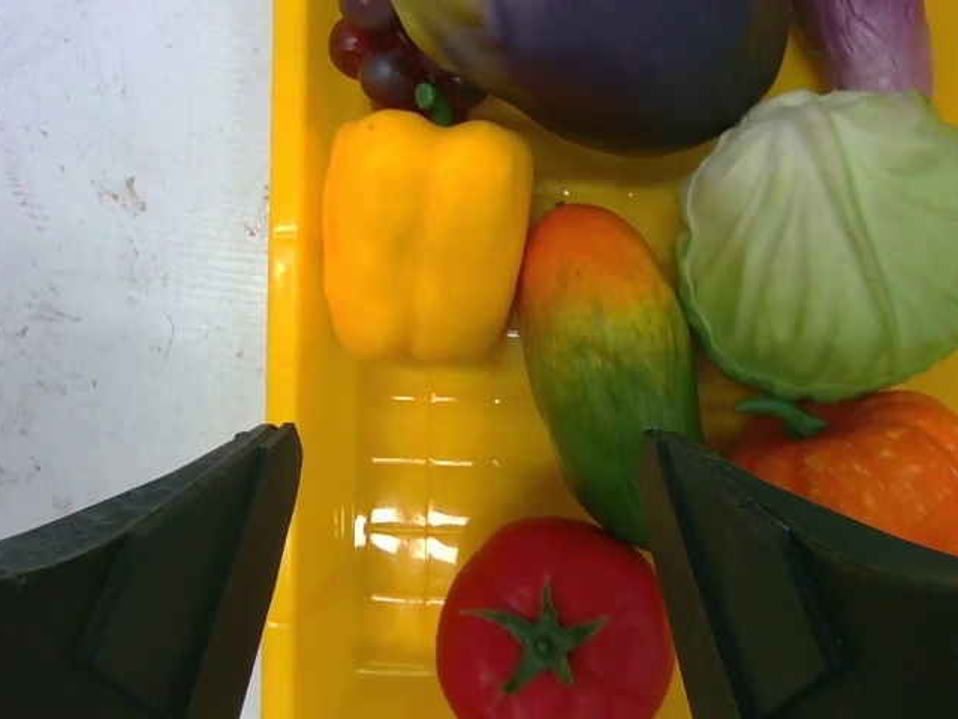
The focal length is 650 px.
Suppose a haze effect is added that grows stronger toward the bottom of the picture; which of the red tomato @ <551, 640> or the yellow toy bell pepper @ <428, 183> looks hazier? The red tomato.
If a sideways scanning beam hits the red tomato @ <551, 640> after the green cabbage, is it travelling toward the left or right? Left.
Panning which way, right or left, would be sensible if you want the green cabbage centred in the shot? Right.
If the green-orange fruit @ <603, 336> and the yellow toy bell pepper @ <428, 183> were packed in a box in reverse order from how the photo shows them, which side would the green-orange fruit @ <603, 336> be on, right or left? Left.
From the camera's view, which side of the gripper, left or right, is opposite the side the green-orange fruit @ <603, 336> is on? Left.
